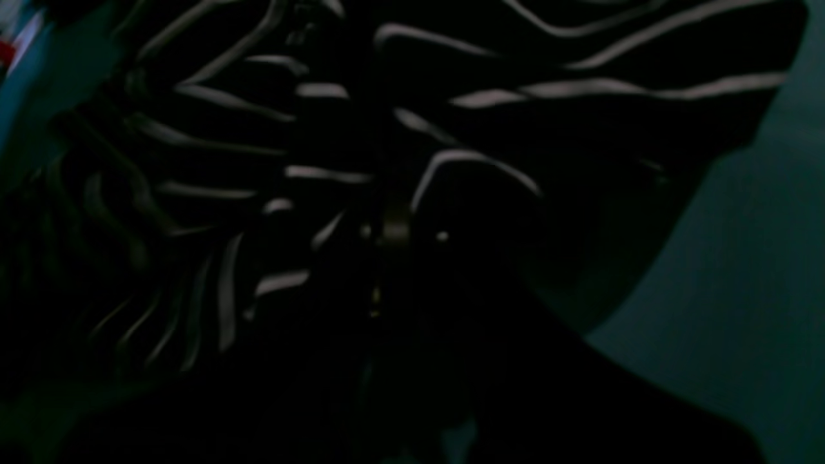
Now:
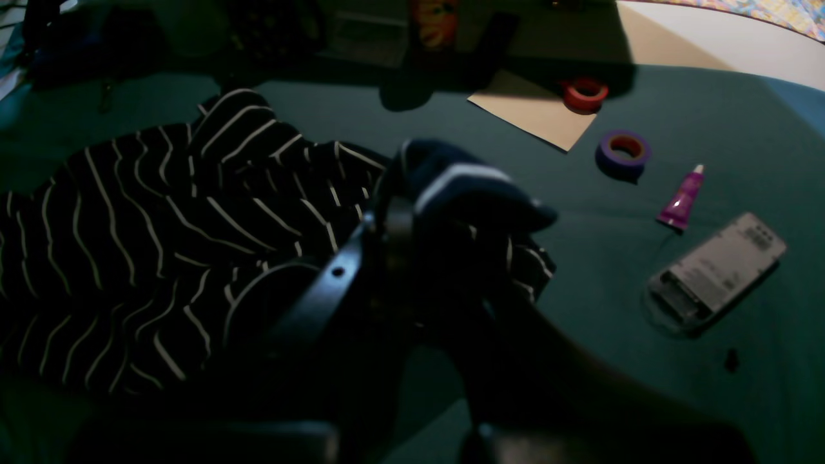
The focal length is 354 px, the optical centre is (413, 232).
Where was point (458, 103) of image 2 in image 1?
out of view
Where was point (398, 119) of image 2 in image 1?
out of view
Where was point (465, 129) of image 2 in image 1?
out of view
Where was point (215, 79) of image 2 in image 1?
out of view
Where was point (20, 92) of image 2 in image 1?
[46, 30]
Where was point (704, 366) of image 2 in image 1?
out of view
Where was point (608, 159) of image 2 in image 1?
out of view
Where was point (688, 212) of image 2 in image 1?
out of view
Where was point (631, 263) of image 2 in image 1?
out of view
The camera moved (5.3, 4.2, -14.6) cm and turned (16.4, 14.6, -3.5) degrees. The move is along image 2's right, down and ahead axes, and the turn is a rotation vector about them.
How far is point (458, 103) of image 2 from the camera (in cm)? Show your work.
Same point in image 1: out of view, so can't triangulate
Depth by eye: about 43.3 cm
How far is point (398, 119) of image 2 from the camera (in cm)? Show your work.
Same point in image 1: out of view, so can't triangulate
Depth by eye: about 42.0 cm
